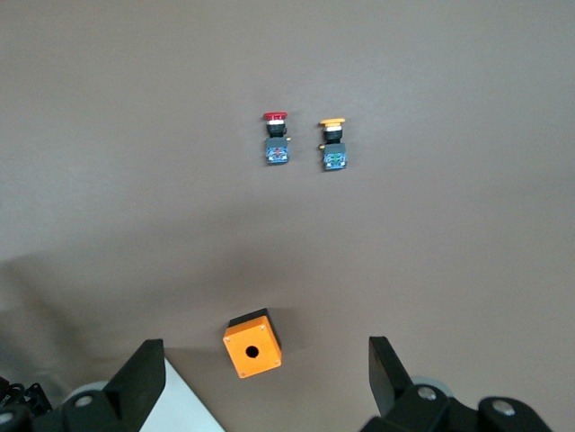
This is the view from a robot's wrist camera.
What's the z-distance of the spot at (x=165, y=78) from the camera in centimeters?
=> The distance between the lens and the spot at (x=165, y=78) is 54.6cm.
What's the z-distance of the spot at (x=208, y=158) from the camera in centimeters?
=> The distance between the lens and the spot at (x=208, y=158) is 56.8cm.
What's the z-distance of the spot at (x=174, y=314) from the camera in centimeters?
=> The distance between the lens and the spot at (x=174, y=314) is 61.6cm.
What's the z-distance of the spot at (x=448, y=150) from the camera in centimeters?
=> The distance between the lens and the spot at (x=448, y=150) is 56.6cm.
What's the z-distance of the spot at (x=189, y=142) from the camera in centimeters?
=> The distance between the lens and the spot at (x=189, y=142) is 56.3cm.
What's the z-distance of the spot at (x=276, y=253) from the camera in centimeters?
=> The distance between the lens and the spot at (x=276, y=253) is 59.7cm.
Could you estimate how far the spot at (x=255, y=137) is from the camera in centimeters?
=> The spot at (x=255, y=137) lies at roughly 56.2cm from the camera.
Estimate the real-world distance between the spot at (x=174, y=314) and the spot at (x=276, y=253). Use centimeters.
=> distance from the spot at (x=174, y=314) to the spot at (x=276, y=253) is roughly 21.3cm
